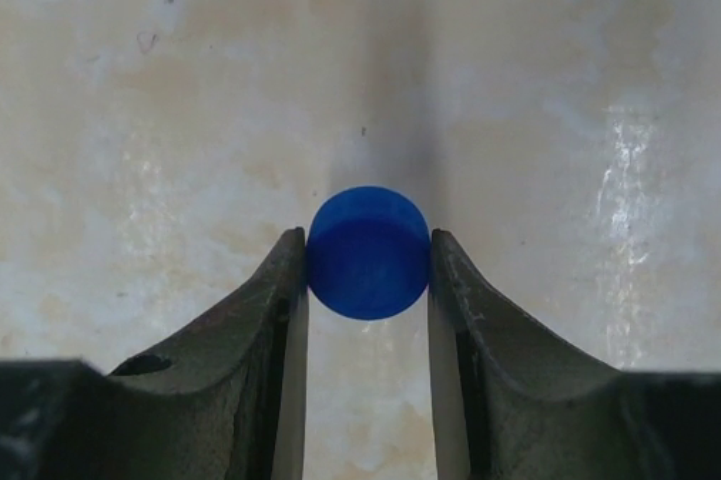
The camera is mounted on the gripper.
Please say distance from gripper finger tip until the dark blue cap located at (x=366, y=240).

1.6 centimetres

